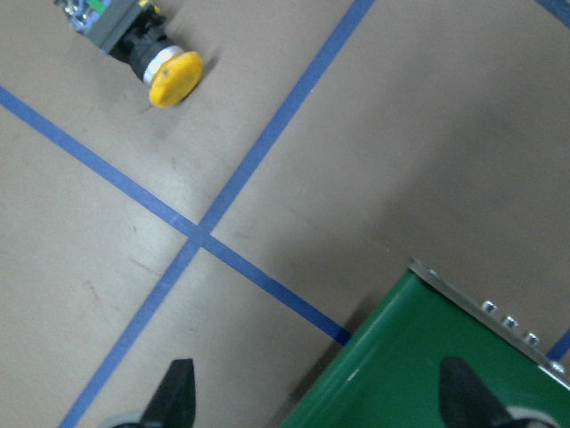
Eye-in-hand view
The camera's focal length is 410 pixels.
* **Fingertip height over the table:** 0.113 metres
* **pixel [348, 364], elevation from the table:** 0.065 metres
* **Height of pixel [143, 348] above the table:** 0.000 metres
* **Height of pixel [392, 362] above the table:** 0.068 metres
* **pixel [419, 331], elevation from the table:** 0.069 metres
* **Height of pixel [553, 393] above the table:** 0.069 metres
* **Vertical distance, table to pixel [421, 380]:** 0.069 metres
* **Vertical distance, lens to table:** 0.262 metres
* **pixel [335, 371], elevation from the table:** 0.063 metres
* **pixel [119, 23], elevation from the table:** 0.029 metres
